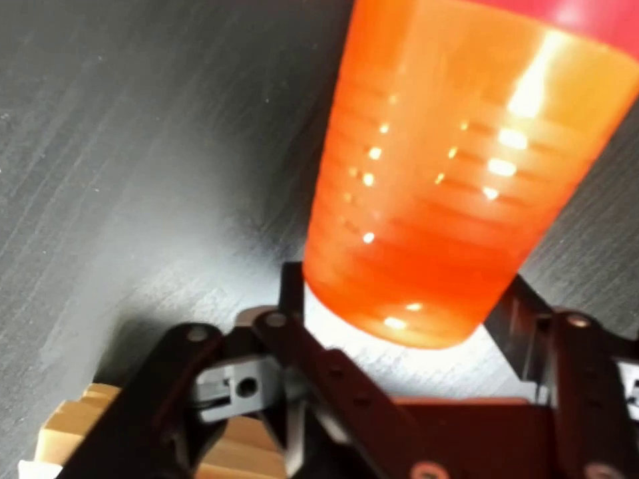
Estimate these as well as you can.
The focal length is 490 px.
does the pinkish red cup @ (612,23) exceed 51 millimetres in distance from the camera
yes
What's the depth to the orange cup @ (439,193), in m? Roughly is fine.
The orange cup @ (439,193) sits about 0.11 metres away.
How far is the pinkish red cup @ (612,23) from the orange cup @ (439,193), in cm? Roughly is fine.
It's about 4 centimetres.
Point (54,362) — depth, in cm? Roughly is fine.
Estimated at 18 centimetres.
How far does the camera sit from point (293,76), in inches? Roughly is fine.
I'd estimate 7 inches.
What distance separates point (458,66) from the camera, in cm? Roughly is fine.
That's 10 centimetres.
